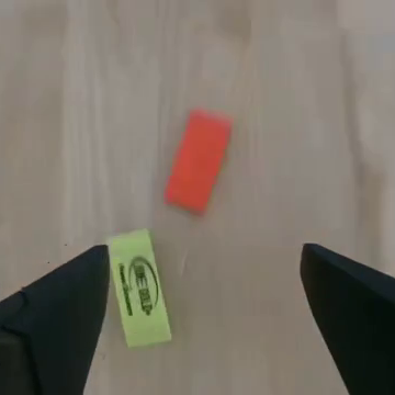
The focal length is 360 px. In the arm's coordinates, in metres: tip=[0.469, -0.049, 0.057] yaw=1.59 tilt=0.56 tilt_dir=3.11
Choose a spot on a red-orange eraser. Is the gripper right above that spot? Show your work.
Red-orange eraser: pixel (198, 161)
Where the gripper would land: (193, 267)
Offset right in the image ≈ 0.002 m
Offset up in the image ≈ 0.048 m
Image right, in the arm's axes = (cos(yaw), sin(yaw)) = (cos(1.59), sin(1.59)) = (-0.019, 1.000)
Image up, in the arm's axes = (-sin(yaw), cos(yaw)) = (-1.000, -0.019)
Move = offset right · image right + offset up · image up = 0.002 · (-0.019, 1.000) + 0.048 · (-1.000, -0.019) = (-0.048, 0.001) m
Target = tip + move = (0.469, -0.049) + (-0.048, 0.001) = (0.421, -0.048) m
Distance to move = √((-0.048)² + 0.001²) = 0.048 m
Lined up (within 0.02 m)? 0.048 ≥ 0.02, so no
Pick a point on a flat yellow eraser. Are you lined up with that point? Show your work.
Flat yellow eraser: pixel (139, 288)
Where the gripper would land: (193, 267)
Offset right in the image ≈ -0.024 m
Offset up in the image ≈ -0.010 m
Image right, in the arm's axes = (cos(yaw), sin(yaw)) = (cos(1.59), sin(1.59)) = (-0.019, 1.000)
Image up, in the arm's axes = (-sin(yaw), cos(yaw)) = (-1.000, -0.019)
Move = offset right · image right + offset up · image up = -0.024 · (-0.019, 1.000) + (-0.010) · (-1.000, -0.019) = (0.010, -0.024) m
Target = tip + move = (0.469, -0.049) + (0.010, -0.024) = (0.479, -0.073) m
Distance to move = √(0.010² + (-0.024)²) = 0.026 m
Lined up (within 0.02 m)? 0.026 ≥ 0.02, so no
